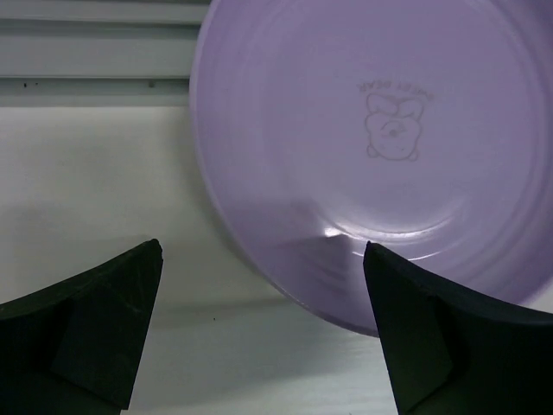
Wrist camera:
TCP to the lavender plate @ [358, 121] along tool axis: 0.057 m.
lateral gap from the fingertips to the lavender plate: Right by 0.046 m.
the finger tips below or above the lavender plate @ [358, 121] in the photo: Below.
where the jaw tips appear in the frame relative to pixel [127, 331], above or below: Above.
